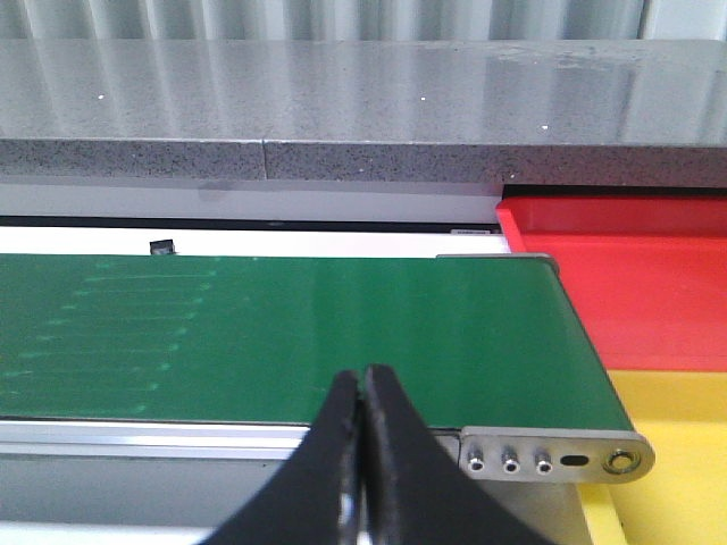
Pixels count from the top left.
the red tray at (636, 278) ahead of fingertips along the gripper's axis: 34.4 cm
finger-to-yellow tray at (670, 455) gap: 26.7 cm
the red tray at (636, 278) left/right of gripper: Right
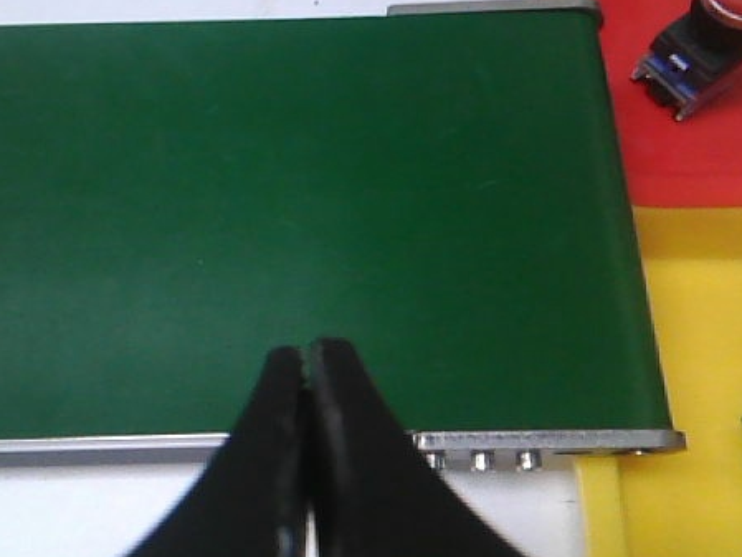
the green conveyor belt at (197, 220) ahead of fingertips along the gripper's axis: 15.4 cm
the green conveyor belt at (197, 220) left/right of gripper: Left
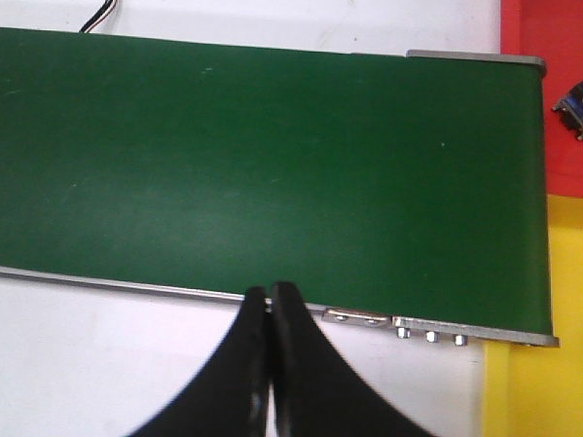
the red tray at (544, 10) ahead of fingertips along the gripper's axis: 29.7 cm
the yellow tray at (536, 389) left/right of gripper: Right
